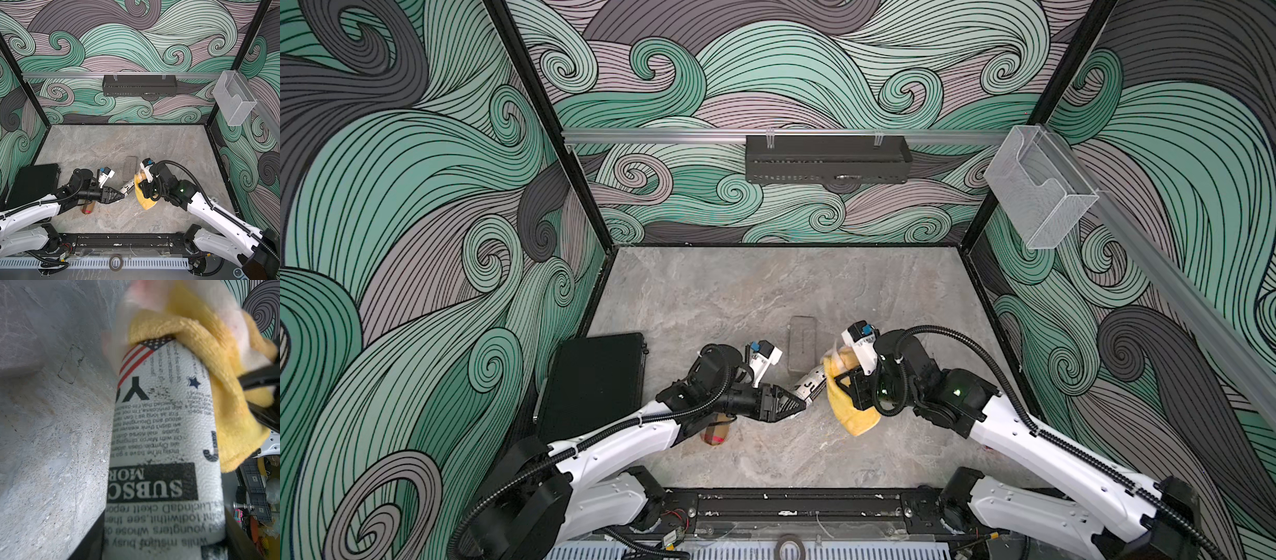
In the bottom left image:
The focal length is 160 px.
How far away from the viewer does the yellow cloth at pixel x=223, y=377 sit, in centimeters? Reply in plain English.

It's 8 cm away.

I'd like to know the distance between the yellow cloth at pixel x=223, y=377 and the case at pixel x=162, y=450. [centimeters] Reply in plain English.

It's about 5 cm.

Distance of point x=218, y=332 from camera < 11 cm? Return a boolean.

true

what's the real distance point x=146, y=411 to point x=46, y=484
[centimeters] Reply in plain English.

I'd say 15 cm.

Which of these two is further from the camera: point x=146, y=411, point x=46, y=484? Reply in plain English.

My answer is point x=46, y=484.

